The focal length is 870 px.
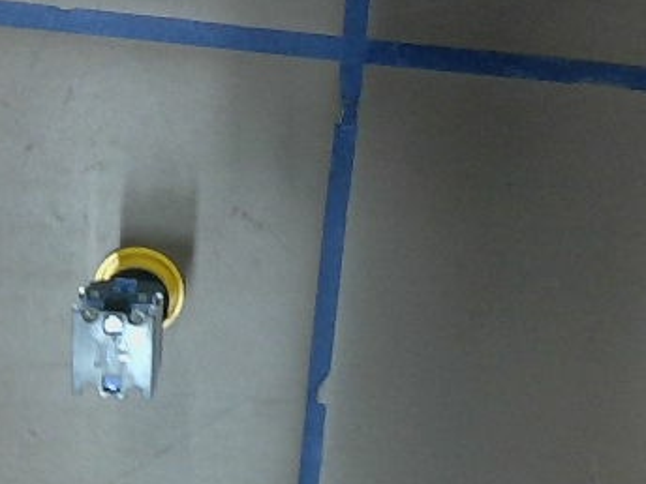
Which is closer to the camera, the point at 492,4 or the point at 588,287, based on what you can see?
the point at 492,4

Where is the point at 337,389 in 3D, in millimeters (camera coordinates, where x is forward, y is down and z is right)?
(405, 69, 6)

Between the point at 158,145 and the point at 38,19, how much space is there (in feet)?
0.228

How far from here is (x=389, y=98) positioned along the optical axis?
0.373 meters

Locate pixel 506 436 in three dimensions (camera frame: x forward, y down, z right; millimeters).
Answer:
(418, 93, 87)

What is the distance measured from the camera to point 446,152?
381mm

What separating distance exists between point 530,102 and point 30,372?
252 mm

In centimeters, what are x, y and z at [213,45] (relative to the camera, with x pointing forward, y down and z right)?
(36.2, -8.1, -4.6)

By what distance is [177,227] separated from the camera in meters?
0.380

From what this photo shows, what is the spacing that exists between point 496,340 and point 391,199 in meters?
0.084

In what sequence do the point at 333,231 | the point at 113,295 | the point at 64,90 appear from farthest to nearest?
1. the point at 333,231
2. the point at 64,90
3. the point at 113,295

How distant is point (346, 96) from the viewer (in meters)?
0.371

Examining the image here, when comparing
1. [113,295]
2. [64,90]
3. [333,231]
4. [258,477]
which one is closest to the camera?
[113,295]

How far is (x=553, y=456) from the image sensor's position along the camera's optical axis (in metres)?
0.422

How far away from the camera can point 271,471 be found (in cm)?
41.3

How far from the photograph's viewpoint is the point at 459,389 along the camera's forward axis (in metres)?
0.410

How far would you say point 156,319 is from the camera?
0.322m

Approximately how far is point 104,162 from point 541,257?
19.8 centimetres

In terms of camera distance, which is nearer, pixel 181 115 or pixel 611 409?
pixel 181 115

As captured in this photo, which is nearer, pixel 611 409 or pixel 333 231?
pixel 333 231

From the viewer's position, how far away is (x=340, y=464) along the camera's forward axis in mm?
415

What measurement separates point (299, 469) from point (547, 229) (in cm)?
16.1

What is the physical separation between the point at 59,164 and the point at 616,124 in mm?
241
